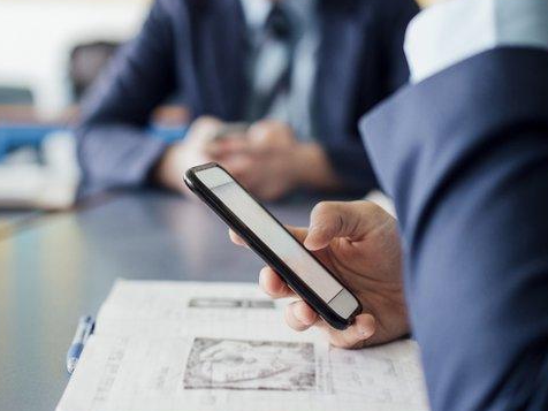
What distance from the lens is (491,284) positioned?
497mm

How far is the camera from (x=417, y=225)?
53cm

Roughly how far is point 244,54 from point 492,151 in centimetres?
155

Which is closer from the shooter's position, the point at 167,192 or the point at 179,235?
the point at 179,235

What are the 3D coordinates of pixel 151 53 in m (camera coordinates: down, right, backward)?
(-0.32, -0.25, -2.07)

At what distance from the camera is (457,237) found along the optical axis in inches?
20.0

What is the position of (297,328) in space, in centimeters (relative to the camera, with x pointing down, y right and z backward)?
(10, 2, -81)

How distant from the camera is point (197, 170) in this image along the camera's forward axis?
0.80 metres

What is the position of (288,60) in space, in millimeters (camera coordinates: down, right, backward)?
(-298, 30, -2037)

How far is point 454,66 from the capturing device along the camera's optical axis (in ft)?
1.73

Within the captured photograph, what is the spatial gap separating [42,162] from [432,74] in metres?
3.30

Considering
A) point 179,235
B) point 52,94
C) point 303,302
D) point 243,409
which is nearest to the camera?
point 243,409

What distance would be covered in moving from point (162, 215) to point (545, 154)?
1.04 metres

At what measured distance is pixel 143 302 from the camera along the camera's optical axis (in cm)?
93

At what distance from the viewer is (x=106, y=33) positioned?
4353mm

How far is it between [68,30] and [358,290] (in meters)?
3.82

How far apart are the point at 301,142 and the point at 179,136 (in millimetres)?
1403

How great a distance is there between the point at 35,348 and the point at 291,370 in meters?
0.23

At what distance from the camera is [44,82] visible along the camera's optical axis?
178 inches

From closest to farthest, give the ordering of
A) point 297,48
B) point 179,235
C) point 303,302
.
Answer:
point 303,302 → point 179,235 → point 297,48

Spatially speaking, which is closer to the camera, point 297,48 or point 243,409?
point 243,409

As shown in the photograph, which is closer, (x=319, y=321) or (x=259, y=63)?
(x=319, y=321)

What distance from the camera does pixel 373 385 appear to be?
71 cm
